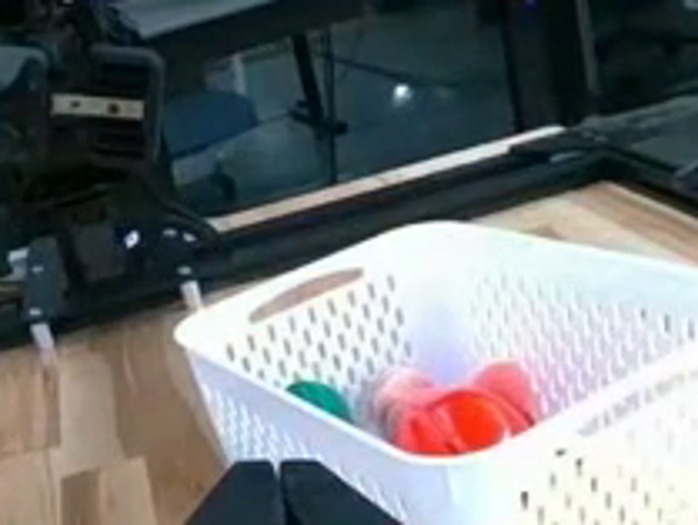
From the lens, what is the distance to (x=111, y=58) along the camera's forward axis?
0.575 meters

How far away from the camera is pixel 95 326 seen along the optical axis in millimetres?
743

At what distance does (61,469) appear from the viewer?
21.50 inches

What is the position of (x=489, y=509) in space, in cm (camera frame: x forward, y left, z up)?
(30.9, -3.8, -6.9)

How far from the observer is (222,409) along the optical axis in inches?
17.72

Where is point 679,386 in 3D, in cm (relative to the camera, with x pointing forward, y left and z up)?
(35.8, -10.2, -4.0)

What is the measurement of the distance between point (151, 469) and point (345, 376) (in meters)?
0.109

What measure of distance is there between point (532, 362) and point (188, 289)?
1.070 ft

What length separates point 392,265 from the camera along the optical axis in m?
0.522

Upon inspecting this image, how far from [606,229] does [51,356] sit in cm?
36.9

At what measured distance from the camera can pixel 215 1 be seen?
1.427m

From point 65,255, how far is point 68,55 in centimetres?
20.8

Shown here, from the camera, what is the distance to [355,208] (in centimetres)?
84.1

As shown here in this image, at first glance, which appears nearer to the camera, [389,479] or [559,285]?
[389,479]

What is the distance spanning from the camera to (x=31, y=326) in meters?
0.720

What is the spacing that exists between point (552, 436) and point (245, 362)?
7.62 inches

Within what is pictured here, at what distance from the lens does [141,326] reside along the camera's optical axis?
72.6cm

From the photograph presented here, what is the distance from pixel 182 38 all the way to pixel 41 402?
737 mm

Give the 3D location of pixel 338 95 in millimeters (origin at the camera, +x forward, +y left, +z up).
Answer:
(3689, 50, 553)
